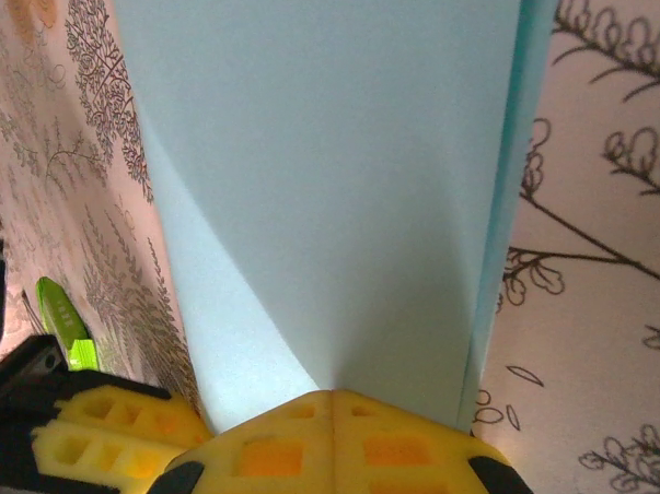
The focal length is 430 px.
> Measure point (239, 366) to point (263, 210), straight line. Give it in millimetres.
55
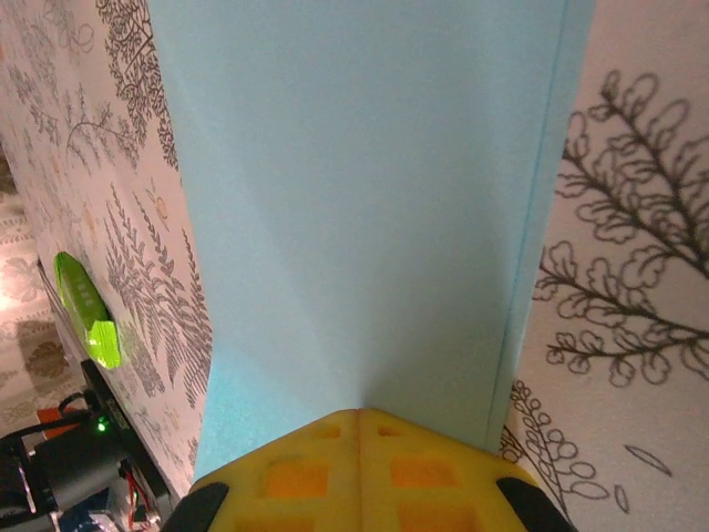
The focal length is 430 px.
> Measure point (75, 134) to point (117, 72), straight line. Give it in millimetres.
87
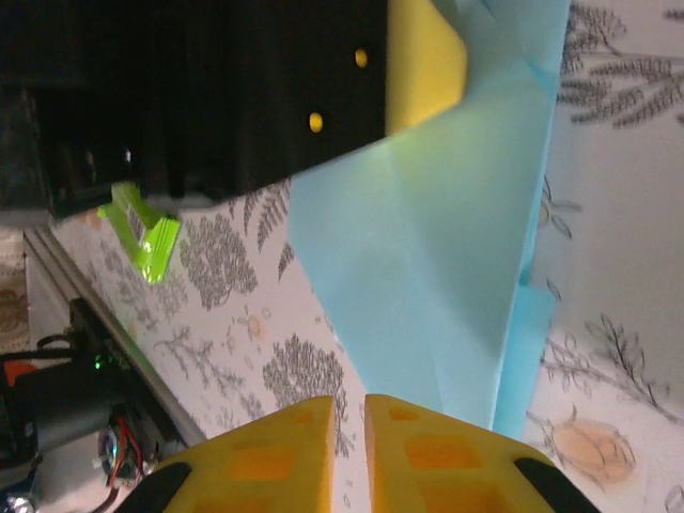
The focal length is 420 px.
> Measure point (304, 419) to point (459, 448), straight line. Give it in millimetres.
28
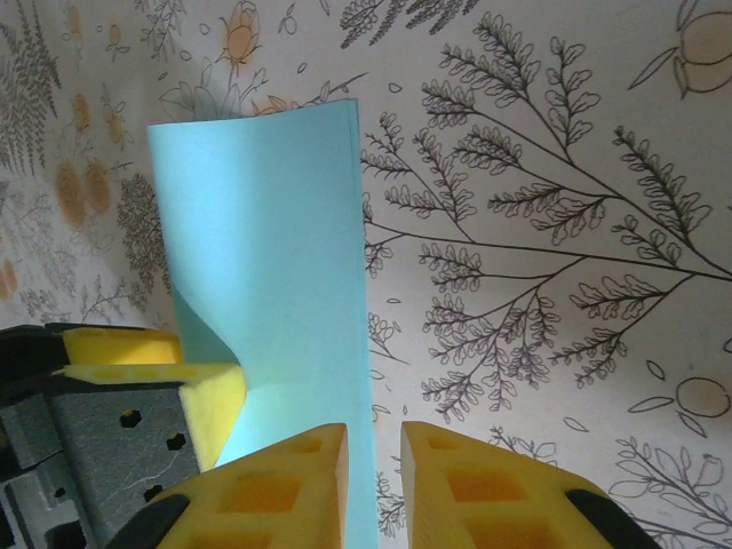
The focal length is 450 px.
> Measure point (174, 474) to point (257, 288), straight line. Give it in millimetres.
68
